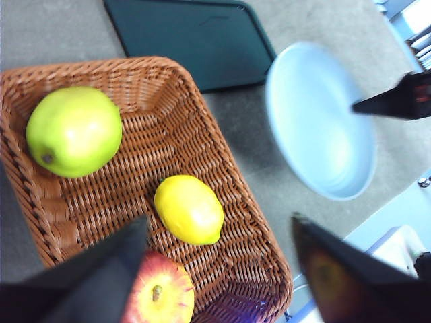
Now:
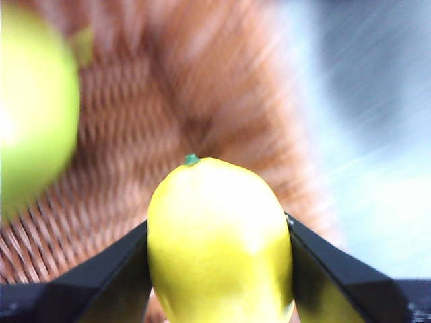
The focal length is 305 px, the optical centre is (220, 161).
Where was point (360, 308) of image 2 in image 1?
on the gripper
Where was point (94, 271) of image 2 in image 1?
on the gripper
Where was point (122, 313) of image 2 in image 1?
on the gripper
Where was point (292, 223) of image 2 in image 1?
on the gripper
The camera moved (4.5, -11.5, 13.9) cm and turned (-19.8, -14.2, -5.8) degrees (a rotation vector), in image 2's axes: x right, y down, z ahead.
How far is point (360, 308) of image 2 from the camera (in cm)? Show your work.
Same point in image 1: it moves with the camera, so can't triangulate
Estimated depth ≈ 7.5 cm
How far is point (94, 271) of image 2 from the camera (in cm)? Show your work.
Same point in image 1: it moves with the camera, so can't triangulate
Estimated depth ≈ 8.5 cm
